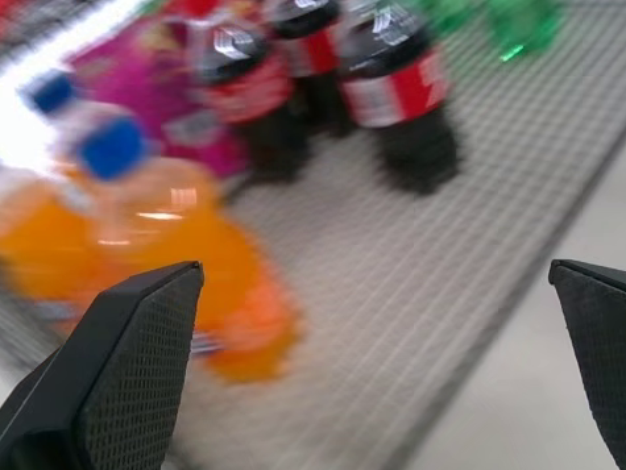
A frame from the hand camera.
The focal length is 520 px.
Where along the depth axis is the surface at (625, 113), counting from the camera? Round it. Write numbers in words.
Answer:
Thirty-three centimetres.
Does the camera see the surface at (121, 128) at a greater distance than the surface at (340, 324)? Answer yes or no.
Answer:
No.
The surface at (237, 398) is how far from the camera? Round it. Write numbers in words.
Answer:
Twenty-nine centimetres.
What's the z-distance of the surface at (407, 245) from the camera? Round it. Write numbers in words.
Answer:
Thirty-three centimetres.
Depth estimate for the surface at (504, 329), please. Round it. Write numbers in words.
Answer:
Twenty-six centimetres.
